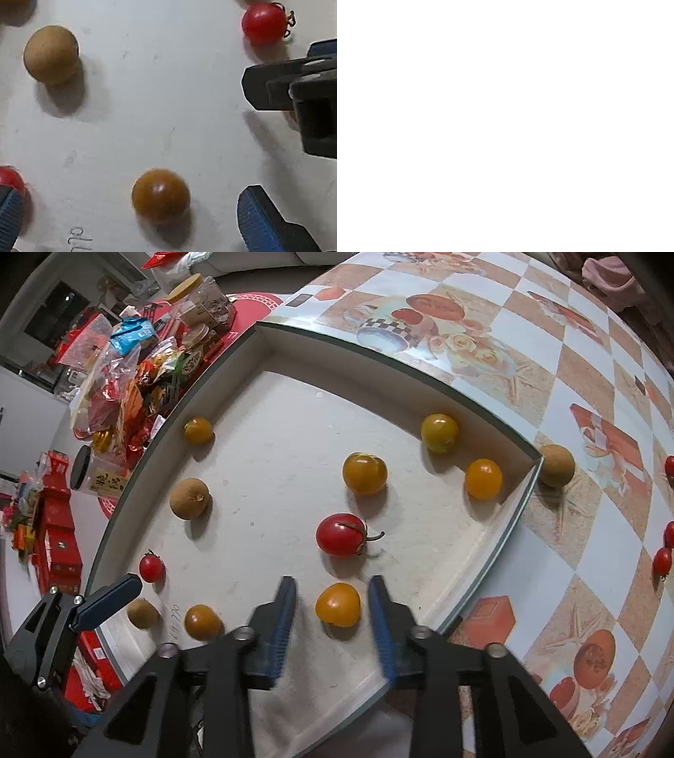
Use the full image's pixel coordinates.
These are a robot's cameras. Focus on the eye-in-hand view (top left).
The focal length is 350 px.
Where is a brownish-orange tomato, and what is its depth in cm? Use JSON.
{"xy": [161, 196], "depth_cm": 12.7}
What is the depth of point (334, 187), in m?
0.144
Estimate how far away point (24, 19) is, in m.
0.181
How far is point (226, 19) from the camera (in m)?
0.177
